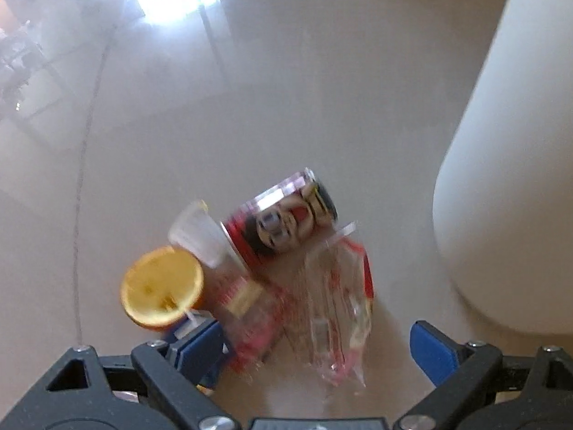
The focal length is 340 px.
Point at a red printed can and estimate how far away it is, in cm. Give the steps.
Pixel: (271, 224)
Opposite edges: (234, 247), (326, 191)
Apparent span = sqrt((326 - 234)**2 + (247 - 191)**2) = 108 px
Physical span ~ 8.6 cm
Depth = focal length * physical span / apparent span = 340 * 8.6 / 108 = 27.1 cm
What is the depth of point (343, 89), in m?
0.377
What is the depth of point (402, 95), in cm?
37.9
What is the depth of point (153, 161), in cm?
33.7
